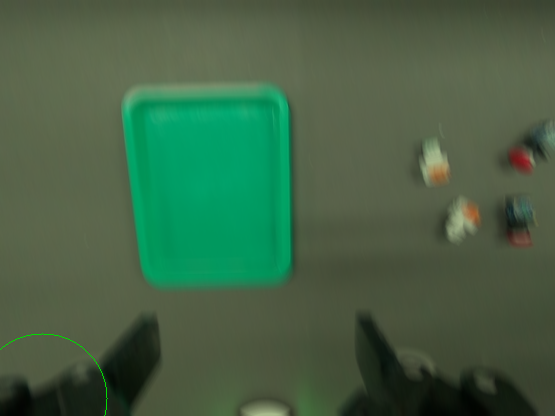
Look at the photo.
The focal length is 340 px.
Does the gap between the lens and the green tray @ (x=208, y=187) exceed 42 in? No
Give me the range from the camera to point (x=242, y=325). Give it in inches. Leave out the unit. 25.5
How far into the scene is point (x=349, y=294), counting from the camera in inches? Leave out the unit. 25.1
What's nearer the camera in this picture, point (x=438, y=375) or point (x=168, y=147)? point (x=438, y=375)
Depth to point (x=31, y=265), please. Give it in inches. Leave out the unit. 24.1
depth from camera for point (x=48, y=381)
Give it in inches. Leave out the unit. 26.3
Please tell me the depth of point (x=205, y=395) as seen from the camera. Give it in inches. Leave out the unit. 26.9
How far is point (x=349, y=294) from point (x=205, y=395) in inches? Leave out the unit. 14.3
